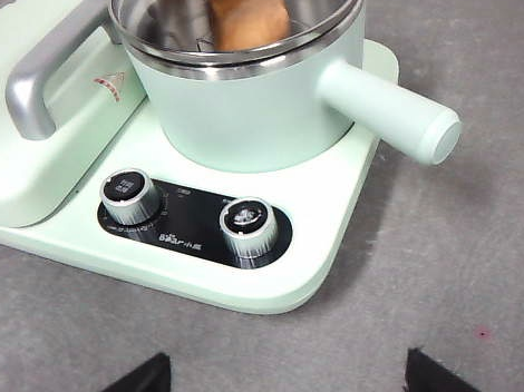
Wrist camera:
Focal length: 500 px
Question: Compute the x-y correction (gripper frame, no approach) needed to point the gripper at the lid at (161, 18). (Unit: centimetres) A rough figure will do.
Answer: 9cm left; 9cm up

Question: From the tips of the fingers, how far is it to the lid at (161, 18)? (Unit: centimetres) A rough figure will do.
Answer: roughly 31cm

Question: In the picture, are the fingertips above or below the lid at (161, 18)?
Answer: below

